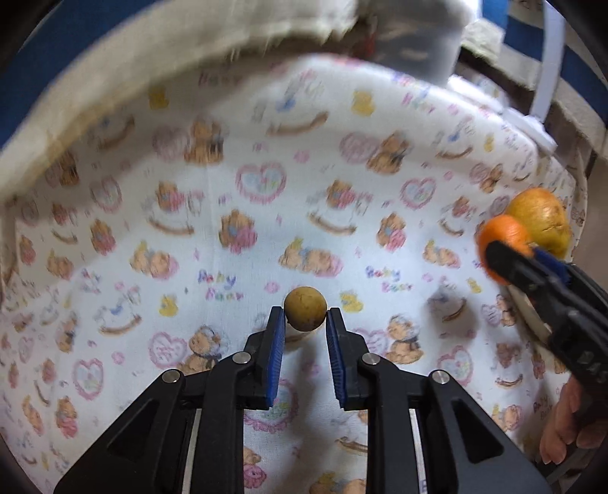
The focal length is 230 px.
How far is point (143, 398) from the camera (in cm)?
5.2
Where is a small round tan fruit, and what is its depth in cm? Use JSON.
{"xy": [304, 304], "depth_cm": 11.8}
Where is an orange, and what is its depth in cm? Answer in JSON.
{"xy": [501, 224], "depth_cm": 10.4}
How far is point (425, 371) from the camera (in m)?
0.127
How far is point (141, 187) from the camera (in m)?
0.139
